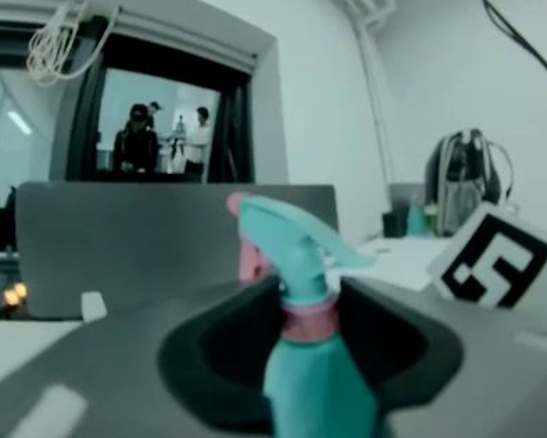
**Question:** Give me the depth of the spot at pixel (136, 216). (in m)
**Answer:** 0.368 metres

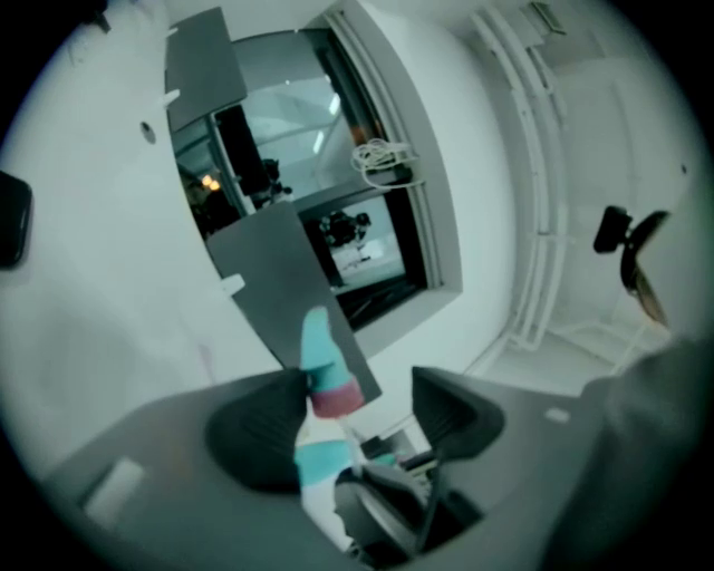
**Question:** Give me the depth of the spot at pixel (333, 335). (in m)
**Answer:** 0.486 metres

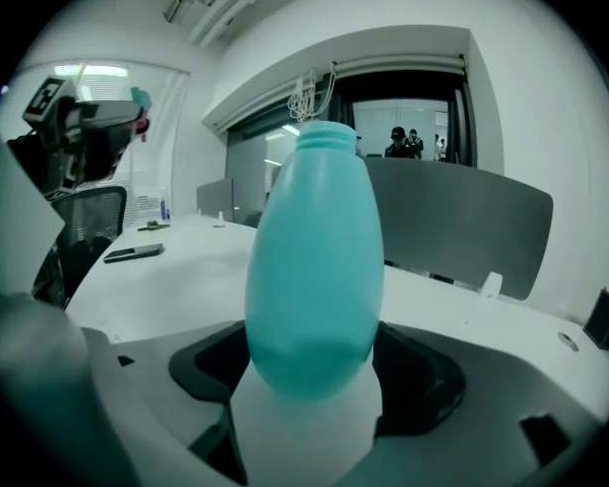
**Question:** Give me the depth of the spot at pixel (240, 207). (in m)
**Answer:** 1.865 metres

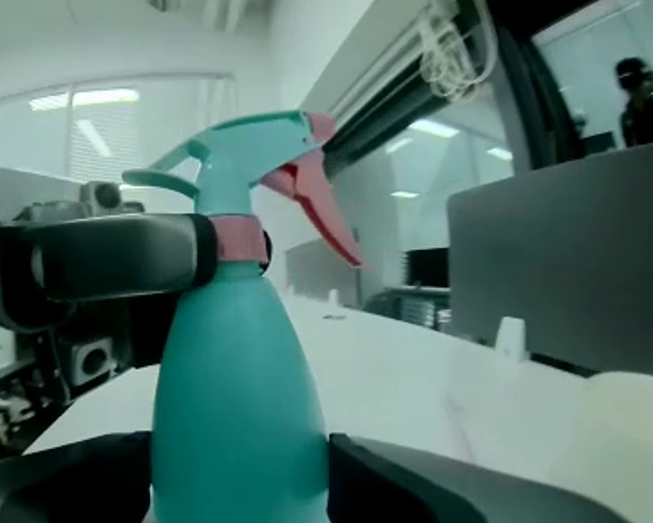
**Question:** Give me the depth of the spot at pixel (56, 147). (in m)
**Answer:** 1.209 metres

